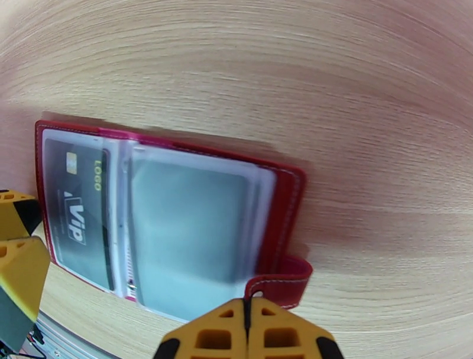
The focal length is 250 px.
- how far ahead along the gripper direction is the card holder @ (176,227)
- 0.029 metres in the pointing direction.
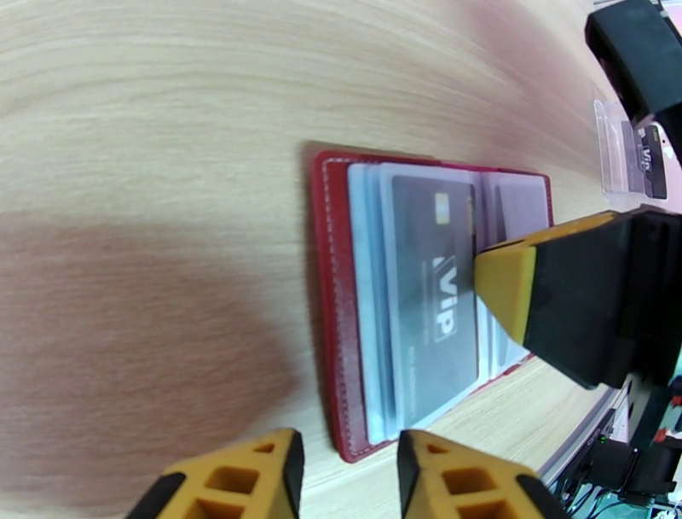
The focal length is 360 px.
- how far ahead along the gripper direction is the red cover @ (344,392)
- 0.021 metres in the pointing direction.
